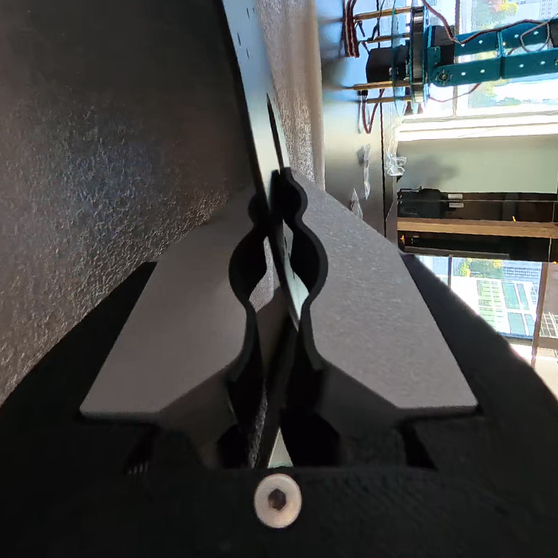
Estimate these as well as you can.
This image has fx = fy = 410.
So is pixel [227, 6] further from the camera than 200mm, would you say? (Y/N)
N
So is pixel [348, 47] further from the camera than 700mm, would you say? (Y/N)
N
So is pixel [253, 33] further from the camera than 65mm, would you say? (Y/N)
Y
